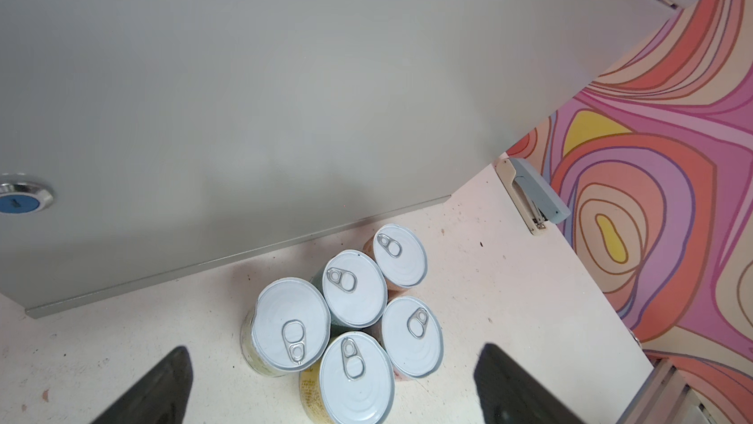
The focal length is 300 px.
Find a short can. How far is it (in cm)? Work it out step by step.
Pixel: (287, 324)
Opposite edges: (253, 309), (323, 351)
Apparent span = √((323 − 253)² + (351 − 309)²) = 82 px
Actual span ≈ 7.2 cm
Distance from the camera = focal length × actual span ÷ apparent span = 300 × 7.2 ÷ 82 = 26.3 cm
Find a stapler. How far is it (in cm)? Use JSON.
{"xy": [541, 206], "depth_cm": 56.8}
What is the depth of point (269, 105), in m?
0.16
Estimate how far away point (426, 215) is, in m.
0.49
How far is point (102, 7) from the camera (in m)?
0.09
